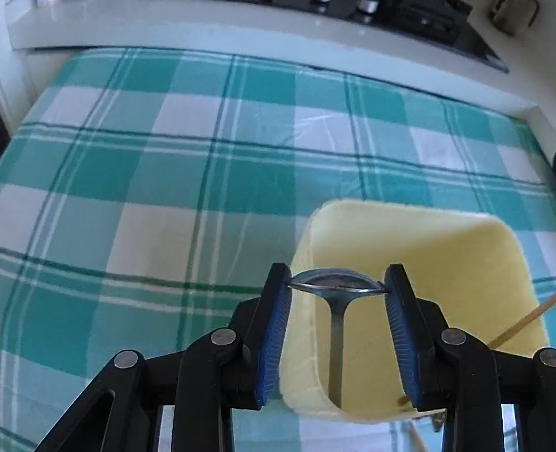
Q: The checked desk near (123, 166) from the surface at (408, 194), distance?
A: Roughly 12.9 in.
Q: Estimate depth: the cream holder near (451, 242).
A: Roughly 8.6 in.
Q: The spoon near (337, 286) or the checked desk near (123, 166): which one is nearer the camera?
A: The spoon.
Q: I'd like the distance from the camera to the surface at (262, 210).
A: Roughly 13.1 in.
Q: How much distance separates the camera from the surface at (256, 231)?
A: Roughly 12.6 in.
